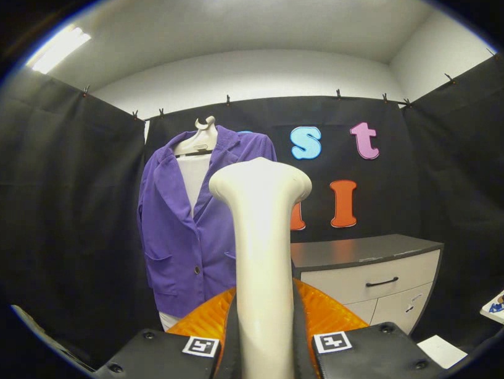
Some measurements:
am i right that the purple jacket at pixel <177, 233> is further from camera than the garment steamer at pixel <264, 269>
Yes
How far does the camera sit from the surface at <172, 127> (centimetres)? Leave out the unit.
138.5
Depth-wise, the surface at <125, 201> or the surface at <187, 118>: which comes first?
surface at <125, 201>
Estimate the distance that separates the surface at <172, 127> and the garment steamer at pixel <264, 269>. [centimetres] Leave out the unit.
153.3
